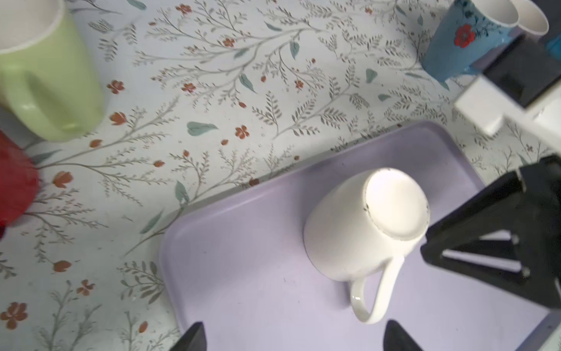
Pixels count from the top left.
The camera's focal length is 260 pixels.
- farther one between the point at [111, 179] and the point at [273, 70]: The point at [273, 70]
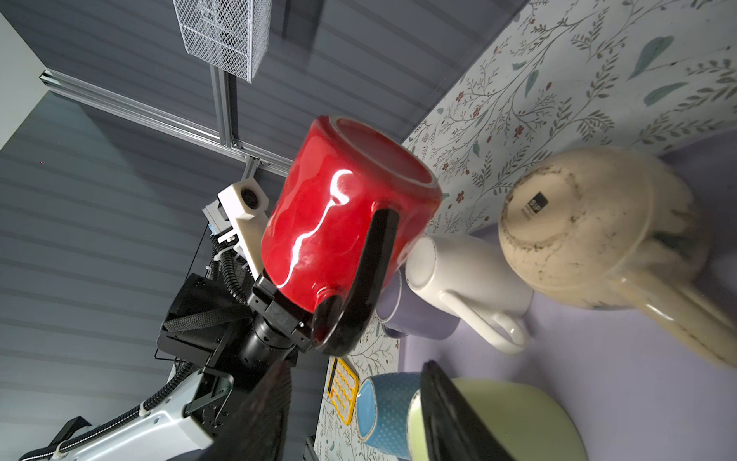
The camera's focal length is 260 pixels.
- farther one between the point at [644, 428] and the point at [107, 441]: The point at [107, 441]
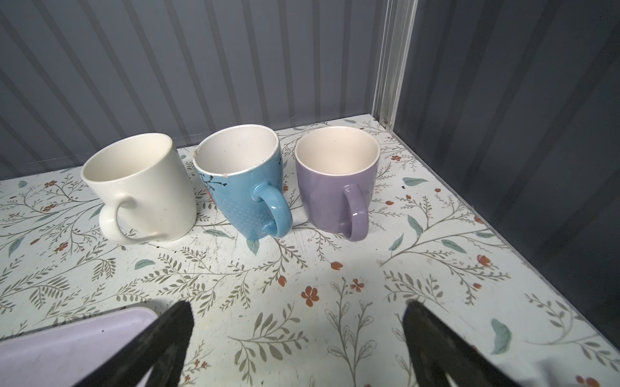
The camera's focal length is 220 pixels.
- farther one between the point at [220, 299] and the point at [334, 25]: The point at [334, 25]
